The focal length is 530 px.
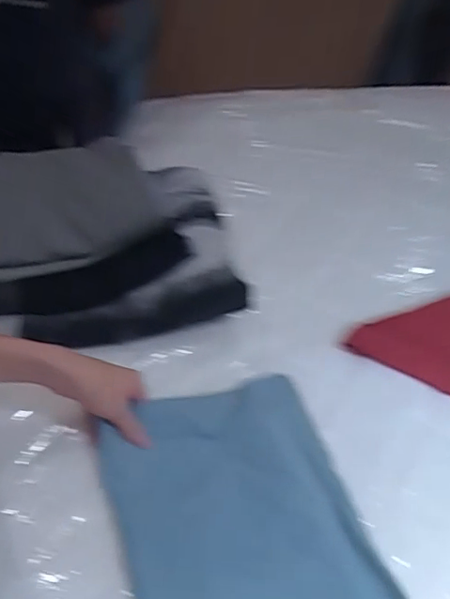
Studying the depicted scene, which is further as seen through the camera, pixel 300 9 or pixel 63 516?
pixel 300 9

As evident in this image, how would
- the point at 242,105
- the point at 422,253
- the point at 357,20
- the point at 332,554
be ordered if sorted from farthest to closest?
the point at 242,105, the point at 357,20, the point at 422,253, the point at 332,554

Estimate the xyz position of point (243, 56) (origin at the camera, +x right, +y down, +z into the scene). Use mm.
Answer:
(34, -453, 1029)

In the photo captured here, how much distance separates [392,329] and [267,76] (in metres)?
0.65

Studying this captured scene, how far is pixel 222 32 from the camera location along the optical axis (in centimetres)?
93.4

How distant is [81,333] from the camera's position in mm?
620

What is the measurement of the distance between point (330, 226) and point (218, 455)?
1.389 ft

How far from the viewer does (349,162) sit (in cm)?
92.1

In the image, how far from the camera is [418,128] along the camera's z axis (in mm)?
1031

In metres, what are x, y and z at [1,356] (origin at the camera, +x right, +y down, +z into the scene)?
(-0.201, 0.051, 0.462)

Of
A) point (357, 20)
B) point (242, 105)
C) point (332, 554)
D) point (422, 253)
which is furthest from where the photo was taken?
point (242, 105)

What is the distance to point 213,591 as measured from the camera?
0.47m

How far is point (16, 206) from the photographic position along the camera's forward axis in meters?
0.64

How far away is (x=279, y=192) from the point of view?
858mm

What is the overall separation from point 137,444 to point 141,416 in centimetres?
3.1

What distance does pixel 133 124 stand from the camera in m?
0.98

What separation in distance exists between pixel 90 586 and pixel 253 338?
337 millimetres

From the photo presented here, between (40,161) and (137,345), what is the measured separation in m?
0.26

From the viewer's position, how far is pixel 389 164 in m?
0.94

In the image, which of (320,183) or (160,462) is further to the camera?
(320,183)

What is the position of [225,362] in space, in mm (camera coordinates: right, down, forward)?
(0, 79, 647)

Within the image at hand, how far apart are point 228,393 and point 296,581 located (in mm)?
206

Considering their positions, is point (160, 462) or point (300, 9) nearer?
point (160, 462)
